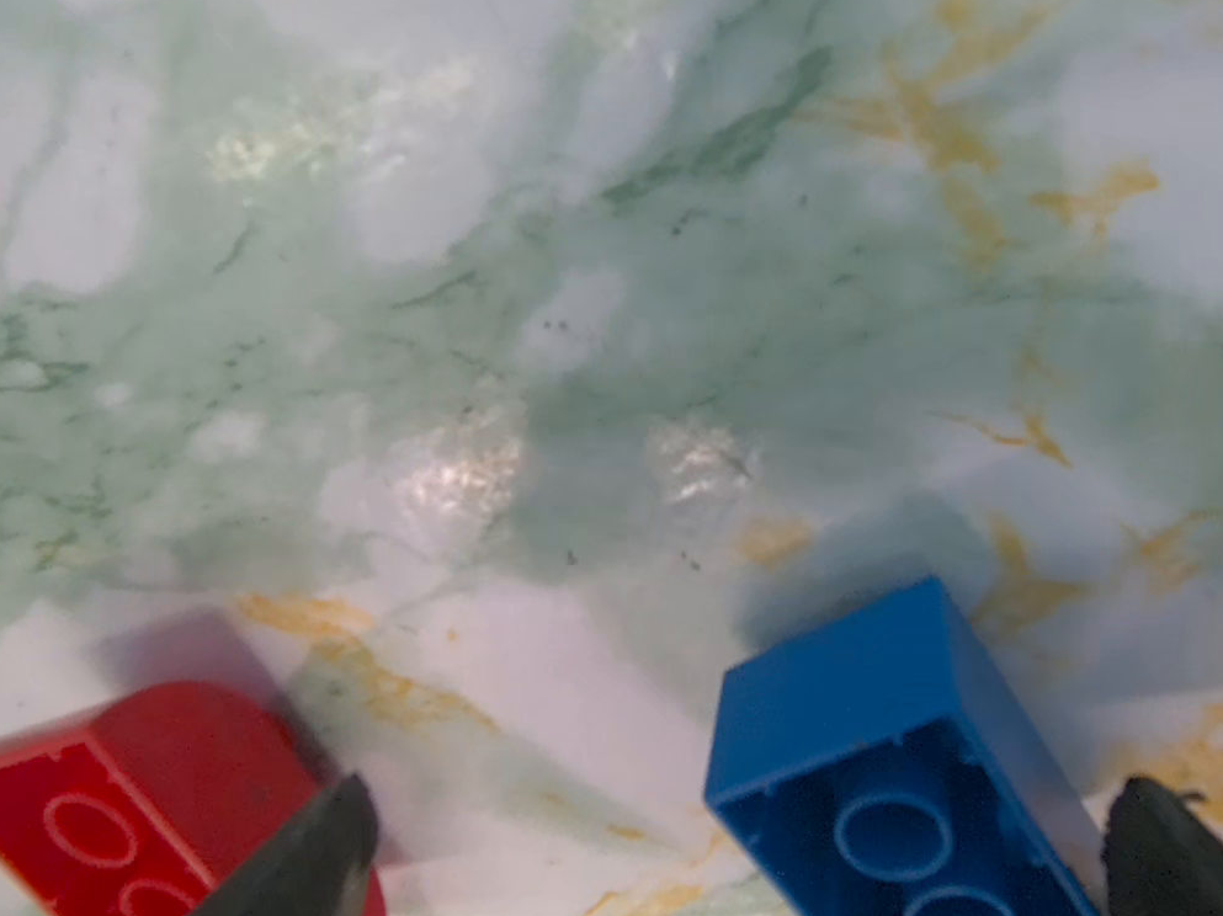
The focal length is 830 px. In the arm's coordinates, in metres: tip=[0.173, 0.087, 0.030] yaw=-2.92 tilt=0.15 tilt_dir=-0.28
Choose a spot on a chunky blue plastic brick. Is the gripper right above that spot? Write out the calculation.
Chunky blue plastic brick: pixel (892, 791)
Spot straight below the gripper: (720, 812)
Error right in the image ≈ 0.020 m
Error up in the image ≈ 0.006 m
Image right, in the arm's axes = (cos(yaw), sin(yaw)) = (cos(-2.92), sin(-2.92)) = (-0.976, -0.220)
Image up, in the arm's axes = (-sin(yaw), cos(yaw)) = (0.220, -0.976)
Move = error right × image right + error up × image up = 0.020 × (-0.976, -0.220) + 0.006 × (0.220, -0.976) = (-0.018, -0.010) m
Target = tip + move = (0.173, 0.087) + (-0.018, -0.010) = (0.155, 0.077) m
Length of the move = √((-0.018)² + (-0.010)²) = 0.021 m
Lined up (within 0.02 m)? 0.021 ≥ 0.02, so no
